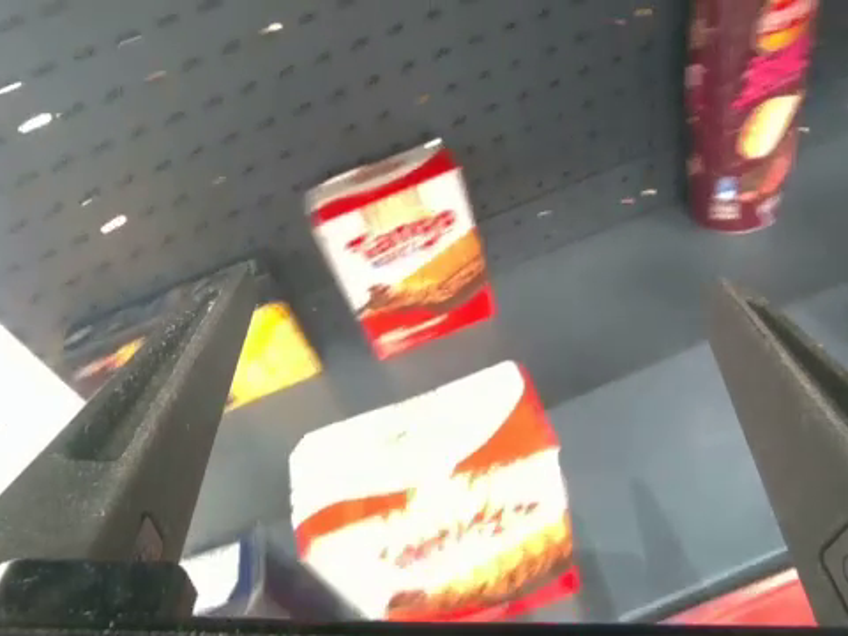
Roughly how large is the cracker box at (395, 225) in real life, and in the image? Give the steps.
Physical size ≈ 13.9 cm
Opposite edges: (372, 164), (438, 336)
Apparent size = √((438 − 372)² + (336 − 164)²) = 184 px
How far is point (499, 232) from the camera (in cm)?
47.1
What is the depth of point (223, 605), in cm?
22.3
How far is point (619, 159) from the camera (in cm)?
46.5
